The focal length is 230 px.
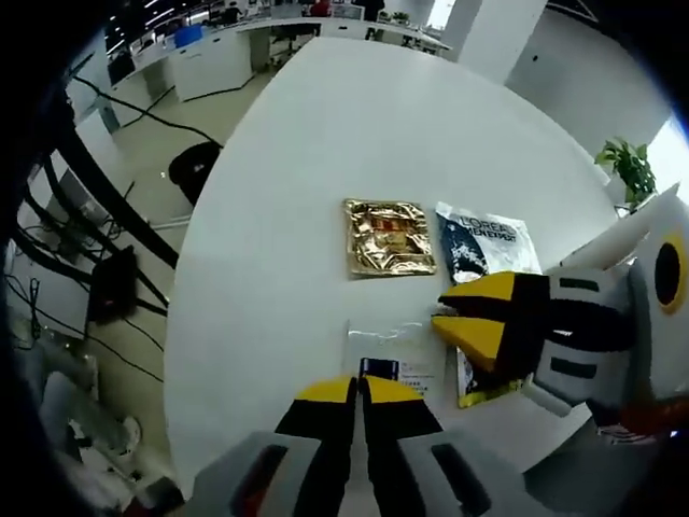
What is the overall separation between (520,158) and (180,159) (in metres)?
1.253

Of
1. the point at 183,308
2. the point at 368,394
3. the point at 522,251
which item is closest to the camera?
the point at 368,394

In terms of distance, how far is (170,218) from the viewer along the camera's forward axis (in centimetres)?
93.9

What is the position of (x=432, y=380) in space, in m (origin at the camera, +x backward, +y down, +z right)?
(-0.128, 0.069, 0.049)

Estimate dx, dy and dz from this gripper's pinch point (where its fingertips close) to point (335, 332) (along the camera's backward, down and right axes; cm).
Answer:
(-0.8, -1.5, -0.9)

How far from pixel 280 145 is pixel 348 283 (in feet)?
0.500

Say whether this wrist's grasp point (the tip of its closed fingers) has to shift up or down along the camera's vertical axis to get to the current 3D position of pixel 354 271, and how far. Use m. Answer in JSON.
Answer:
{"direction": "up", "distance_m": 0.051}

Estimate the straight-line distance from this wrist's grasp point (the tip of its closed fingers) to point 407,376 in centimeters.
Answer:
3.7

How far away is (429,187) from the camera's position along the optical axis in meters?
0.190

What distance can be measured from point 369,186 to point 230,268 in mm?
125

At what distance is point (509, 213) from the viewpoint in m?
0.200

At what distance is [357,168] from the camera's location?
18.7cm

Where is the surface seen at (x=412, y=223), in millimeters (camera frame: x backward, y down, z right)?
(-170, -38, 45)

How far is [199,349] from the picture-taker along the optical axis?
11.3cm

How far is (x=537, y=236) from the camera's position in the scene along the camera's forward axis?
0.646ft

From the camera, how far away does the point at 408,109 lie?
0.254 metres

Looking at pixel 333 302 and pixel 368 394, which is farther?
pixel 333 302

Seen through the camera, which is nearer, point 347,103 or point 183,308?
point 183,308

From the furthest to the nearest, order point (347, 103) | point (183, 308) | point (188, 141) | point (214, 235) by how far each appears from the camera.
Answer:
point (188, 141), point (347, 103), point (214, 235), point (183, 308)

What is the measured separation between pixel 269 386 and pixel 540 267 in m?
0.263

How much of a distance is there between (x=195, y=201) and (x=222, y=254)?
3.681ft

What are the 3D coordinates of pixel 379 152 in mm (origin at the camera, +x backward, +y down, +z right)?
(-200, -117, 24)

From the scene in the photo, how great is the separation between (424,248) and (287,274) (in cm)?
9.9

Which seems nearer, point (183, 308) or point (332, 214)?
point (183, 308)

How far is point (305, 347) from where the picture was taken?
12.6 centimetres

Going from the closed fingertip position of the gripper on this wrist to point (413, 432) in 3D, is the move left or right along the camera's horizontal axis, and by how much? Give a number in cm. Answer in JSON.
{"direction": "right", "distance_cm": 2.1}

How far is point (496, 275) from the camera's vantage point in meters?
0.113
